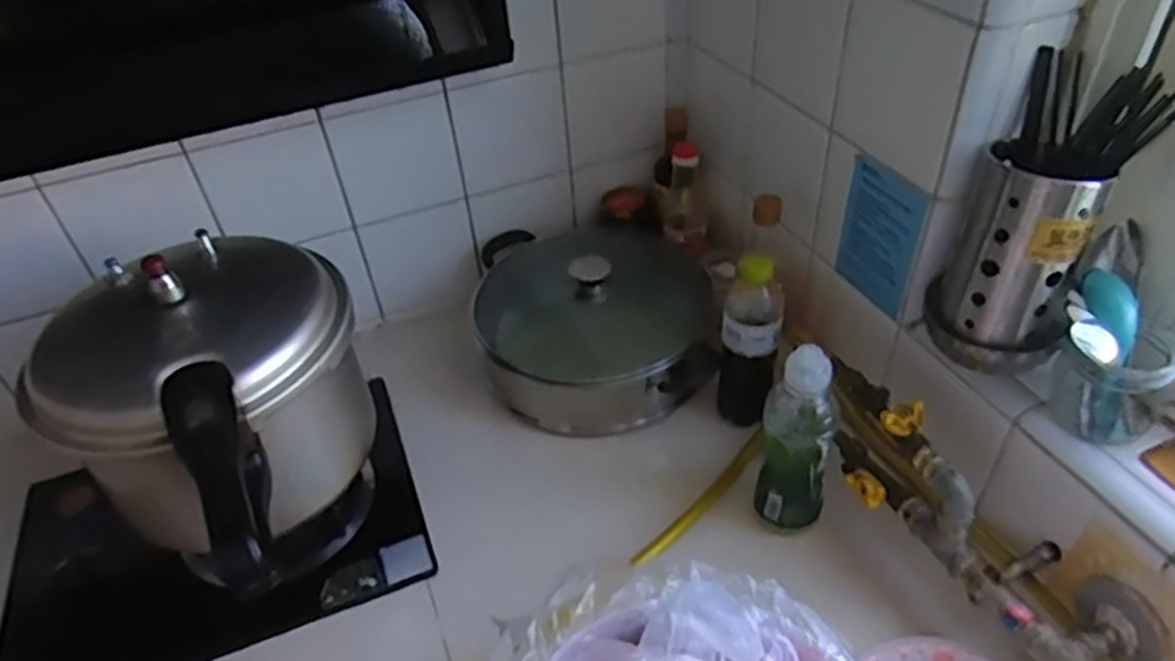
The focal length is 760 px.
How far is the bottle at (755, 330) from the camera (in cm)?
88.3
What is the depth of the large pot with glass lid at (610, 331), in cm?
101.3
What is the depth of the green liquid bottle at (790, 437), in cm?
75.5
